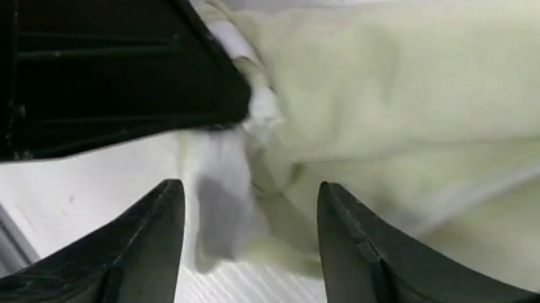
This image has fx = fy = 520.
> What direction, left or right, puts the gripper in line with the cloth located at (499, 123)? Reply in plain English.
It's right for the cloth located at (499, 123).
